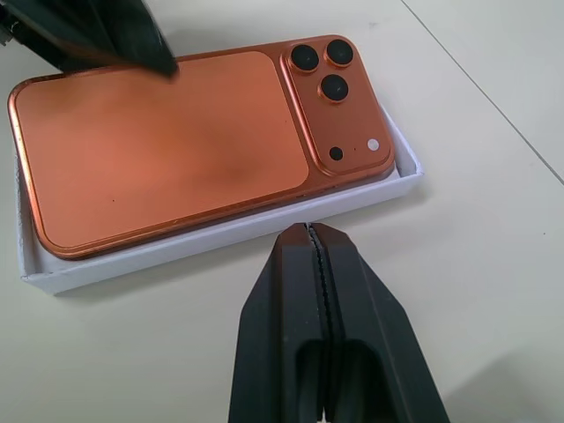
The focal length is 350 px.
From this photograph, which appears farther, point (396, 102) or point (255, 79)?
point (396, 102)

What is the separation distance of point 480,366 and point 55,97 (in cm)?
21.9

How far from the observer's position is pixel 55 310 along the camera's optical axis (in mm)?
147

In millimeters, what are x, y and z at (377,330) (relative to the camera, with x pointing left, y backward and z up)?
(-17, -60, -21)

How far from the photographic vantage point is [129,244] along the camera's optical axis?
0.138m

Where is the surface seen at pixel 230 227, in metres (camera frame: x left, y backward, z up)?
(0.020, -0.150, -0.007)

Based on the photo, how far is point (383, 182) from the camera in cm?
17.7

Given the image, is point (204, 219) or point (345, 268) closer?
point (345, 268)

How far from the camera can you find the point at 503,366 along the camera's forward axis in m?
0.159

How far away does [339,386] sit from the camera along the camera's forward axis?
6.2 cm

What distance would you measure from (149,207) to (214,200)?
0.026 m

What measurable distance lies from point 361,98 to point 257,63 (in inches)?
2.18

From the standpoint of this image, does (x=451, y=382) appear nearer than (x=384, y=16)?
Yes

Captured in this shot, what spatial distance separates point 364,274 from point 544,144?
0.777 feet

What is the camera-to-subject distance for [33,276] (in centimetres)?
13.1

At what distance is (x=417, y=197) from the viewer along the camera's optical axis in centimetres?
19.9

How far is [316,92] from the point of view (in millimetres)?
173

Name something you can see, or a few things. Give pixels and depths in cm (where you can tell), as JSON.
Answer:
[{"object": "phone", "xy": [168, 142]}, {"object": "shallow white box", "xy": [221, 231], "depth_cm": 14.9}]
